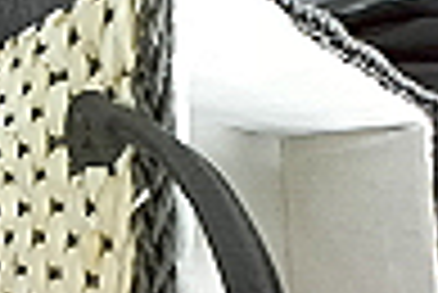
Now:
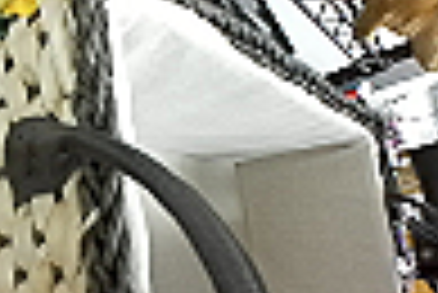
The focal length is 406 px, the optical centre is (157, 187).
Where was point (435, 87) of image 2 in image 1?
out of view
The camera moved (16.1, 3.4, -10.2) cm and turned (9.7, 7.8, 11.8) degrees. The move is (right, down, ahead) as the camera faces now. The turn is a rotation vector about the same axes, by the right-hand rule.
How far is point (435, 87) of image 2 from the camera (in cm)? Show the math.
Match in image 1: out of view, so can't triangulate
Depth by eye: about 198.4 cm
